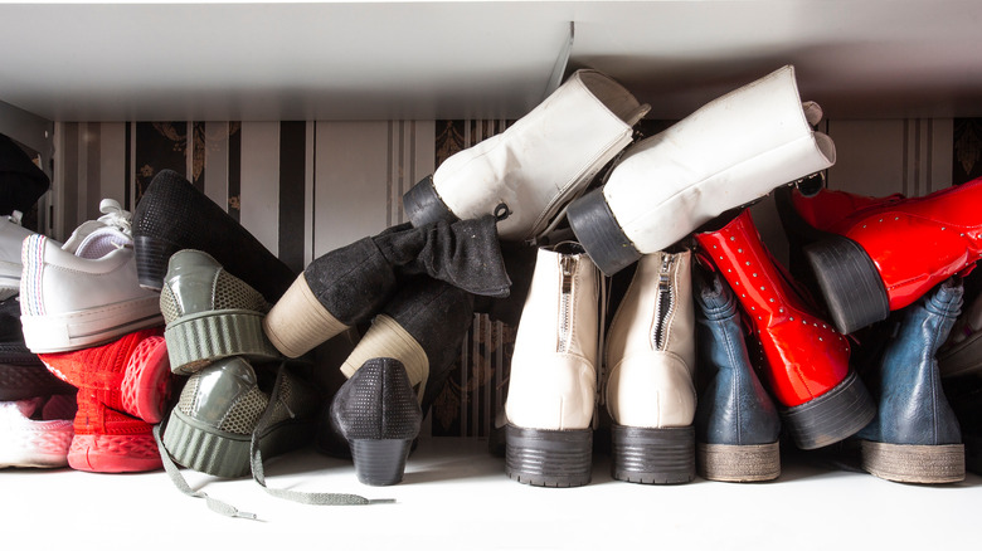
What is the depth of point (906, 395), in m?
0.826
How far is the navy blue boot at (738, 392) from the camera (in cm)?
82.9
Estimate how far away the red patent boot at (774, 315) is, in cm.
83.1
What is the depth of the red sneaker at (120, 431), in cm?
86.0
